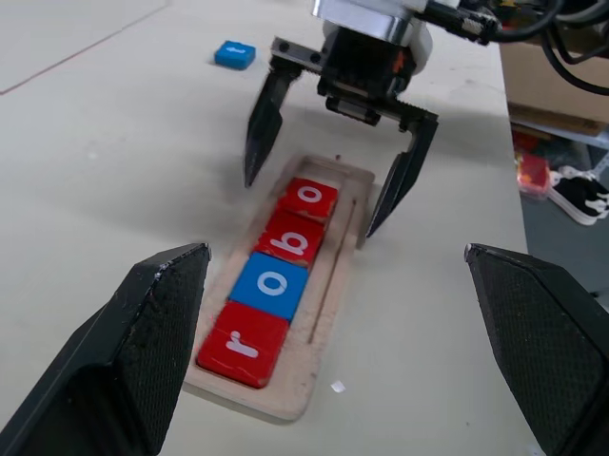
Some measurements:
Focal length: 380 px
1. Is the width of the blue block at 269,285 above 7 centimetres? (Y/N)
N
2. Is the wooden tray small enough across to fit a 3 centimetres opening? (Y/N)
N
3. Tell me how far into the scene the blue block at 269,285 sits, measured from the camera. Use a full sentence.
The range from the camera to the blue block at 269,285 is 18.1 centimetres.
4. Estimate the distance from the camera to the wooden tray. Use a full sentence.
The picture puts the wooden tray at a depth of 15.1 centimetres.
